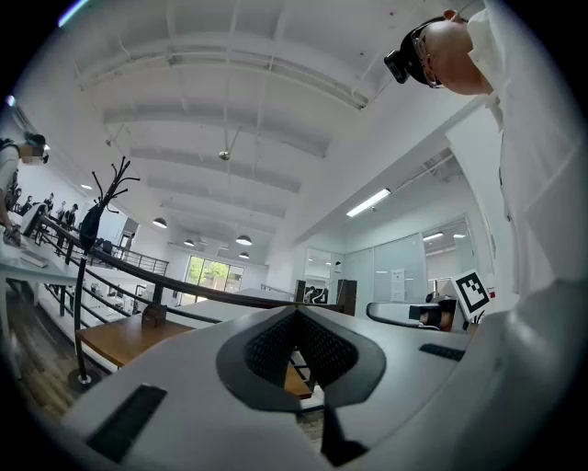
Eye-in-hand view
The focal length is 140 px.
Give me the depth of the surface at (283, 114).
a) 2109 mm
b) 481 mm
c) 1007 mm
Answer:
a
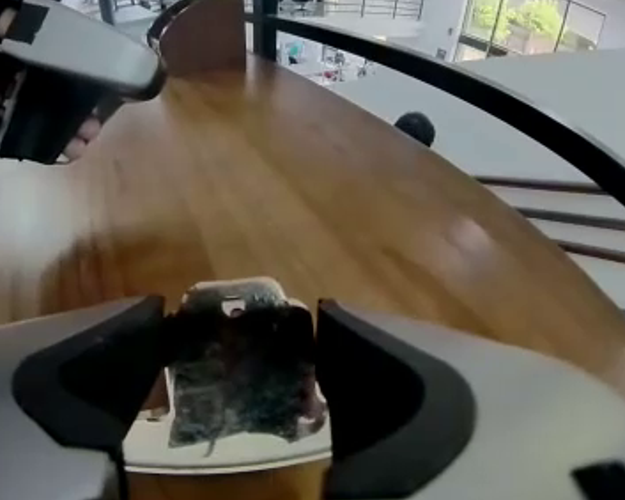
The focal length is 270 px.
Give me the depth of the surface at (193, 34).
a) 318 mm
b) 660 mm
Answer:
a
